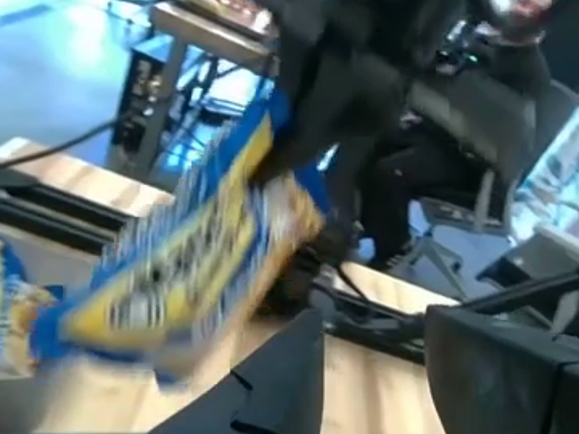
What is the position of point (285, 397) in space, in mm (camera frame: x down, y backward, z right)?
(23, -66, 0)

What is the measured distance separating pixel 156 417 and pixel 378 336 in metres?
0.309

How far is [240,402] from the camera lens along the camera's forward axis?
6.5cm

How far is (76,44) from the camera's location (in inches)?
139.64

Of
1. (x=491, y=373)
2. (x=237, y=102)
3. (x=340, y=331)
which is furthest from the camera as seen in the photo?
(x=237, y=102)

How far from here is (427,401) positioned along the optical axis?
2.002 feet

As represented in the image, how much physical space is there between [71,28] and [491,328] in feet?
13.779

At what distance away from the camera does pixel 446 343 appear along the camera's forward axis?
0.090 m

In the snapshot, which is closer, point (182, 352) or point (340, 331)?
point (182, 352)

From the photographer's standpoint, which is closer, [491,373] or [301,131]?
[491,373]

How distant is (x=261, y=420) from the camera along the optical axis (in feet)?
0.197

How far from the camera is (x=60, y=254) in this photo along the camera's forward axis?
576 millimetres

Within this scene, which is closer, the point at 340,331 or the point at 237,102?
the point at 340,331

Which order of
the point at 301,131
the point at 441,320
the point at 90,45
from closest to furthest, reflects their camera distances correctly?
1. the point at 441,320
2. the point at 301,131
3. the point at 90,45

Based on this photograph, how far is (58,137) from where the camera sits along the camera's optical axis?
2.418 meters

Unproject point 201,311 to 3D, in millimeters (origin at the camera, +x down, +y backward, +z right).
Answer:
(42, -236, -39)

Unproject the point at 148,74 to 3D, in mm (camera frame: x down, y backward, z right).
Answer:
(-652, -2473, -642)

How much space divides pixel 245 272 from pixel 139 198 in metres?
0.508

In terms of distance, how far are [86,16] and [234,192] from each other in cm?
438.6

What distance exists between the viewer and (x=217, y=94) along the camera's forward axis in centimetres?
303.8

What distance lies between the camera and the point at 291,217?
278 millimetres

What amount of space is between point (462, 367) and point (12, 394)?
1.366ft
